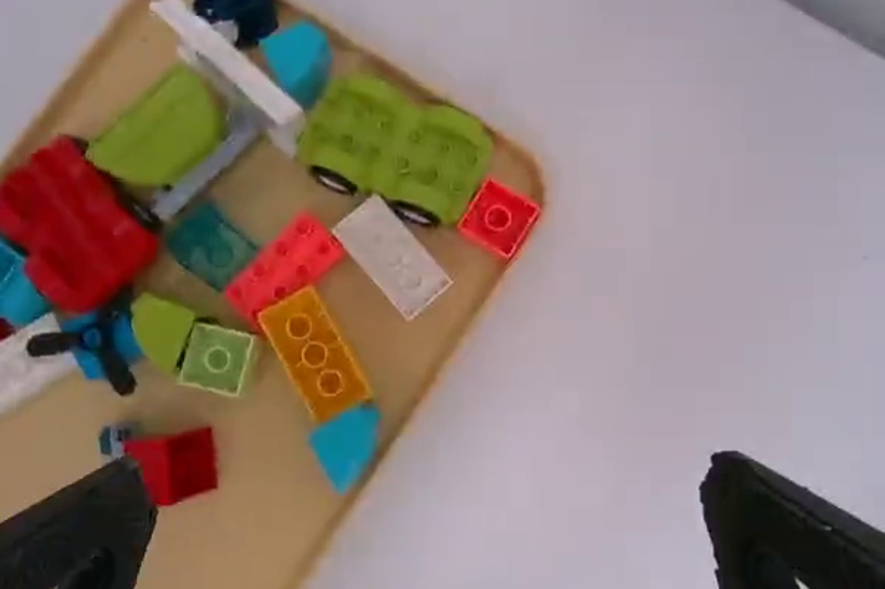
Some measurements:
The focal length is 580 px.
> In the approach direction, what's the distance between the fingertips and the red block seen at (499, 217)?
218 mm
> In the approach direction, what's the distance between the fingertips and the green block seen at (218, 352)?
175 mm
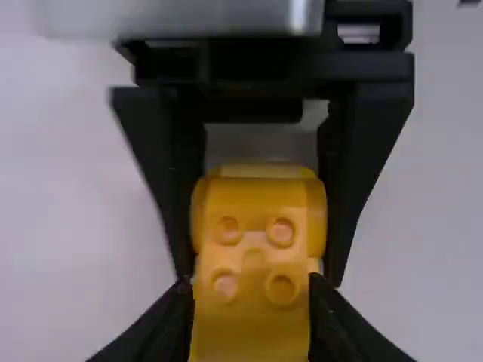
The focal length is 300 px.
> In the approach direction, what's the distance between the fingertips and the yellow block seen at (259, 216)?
9 mm
